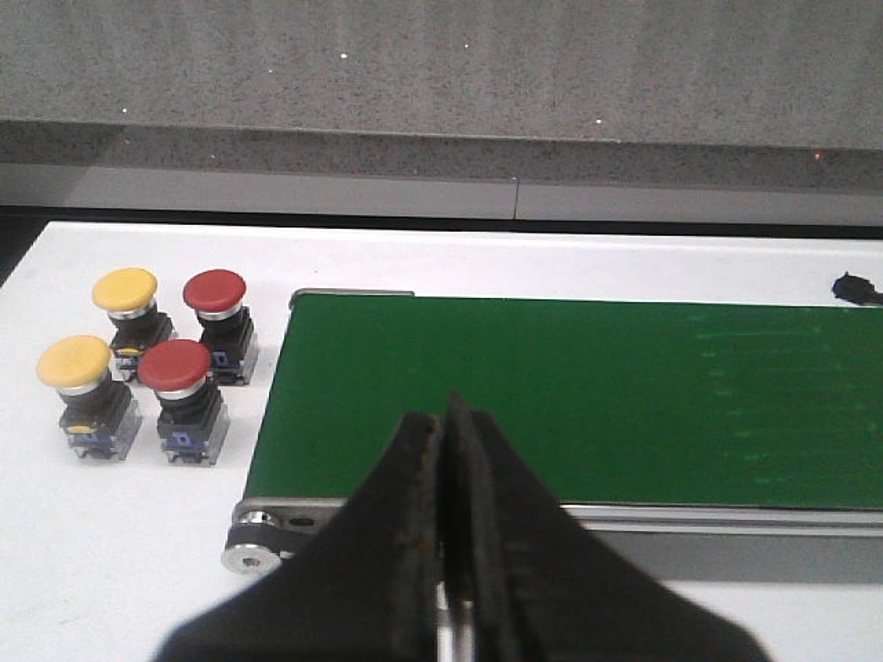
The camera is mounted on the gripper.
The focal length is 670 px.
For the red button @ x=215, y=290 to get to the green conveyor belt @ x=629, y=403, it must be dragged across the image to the right.
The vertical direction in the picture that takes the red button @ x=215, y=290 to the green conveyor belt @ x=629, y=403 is down.
